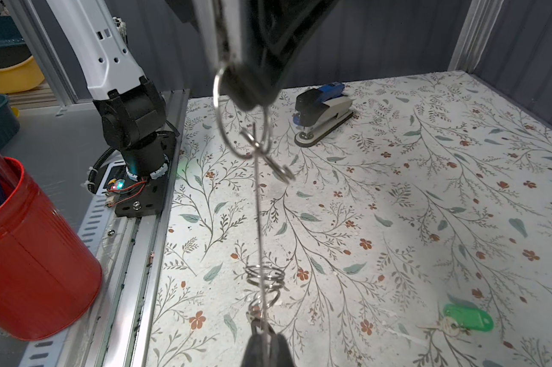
Would a sideways shift to the camera's left take the gripper toward or away from the green-tagged key located at x=473, y=318?
A) away from
B) toward
-> A
Measuring the gap starting at the gripper and ending at the green-tagged key located at x=473, y=318, which direction would the ruler point, from the camera's view, right or left?
A) right
B) left
-> A
